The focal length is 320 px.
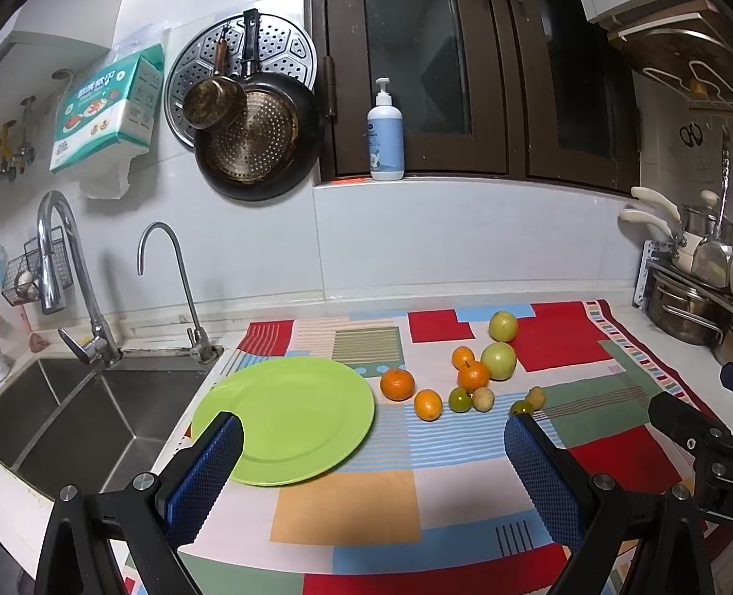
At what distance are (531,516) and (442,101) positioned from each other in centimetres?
65.4

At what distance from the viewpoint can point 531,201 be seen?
51.1 cm

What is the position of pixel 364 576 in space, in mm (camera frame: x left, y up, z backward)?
(3, -208, -169)

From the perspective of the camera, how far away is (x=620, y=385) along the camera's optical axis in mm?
333

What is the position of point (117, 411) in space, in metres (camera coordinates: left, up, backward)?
(0.573, -0.244, -0.520)

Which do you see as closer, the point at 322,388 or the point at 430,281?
the point at 322,388

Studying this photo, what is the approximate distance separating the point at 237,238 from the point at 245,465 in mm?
403

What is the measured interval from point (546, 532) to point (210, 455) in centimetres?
26.8

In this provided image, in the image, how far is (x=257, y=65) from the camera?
40.3 centimetres

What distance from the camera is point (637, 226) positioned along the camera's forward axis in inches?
20.27

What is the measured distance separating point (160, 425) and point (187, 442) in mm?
373

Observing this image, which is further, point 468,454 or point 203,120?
point 203,120

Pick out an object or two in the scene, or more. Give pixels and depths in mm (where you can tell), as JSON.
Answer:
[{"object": "soap bottle", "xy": [385, 135], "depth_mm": 481}, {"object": "pan", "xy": [259, 140], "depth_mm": 433}, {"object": "green plate", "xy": [285, 421], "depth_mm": 341}, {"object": "steel sink", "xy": [63, 413]}, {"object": "colourful mat", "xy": [357, 521], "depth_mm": 219}]

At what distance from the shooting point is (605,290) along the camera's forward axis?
1.833 ft

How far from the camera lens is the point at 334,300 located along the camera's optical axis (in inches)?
22.68

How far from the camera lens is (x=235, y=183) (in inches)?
18.42

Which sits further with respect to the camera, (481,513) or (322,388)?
(322,388)

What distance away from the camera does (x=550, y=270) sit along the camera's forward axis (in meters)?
0.561
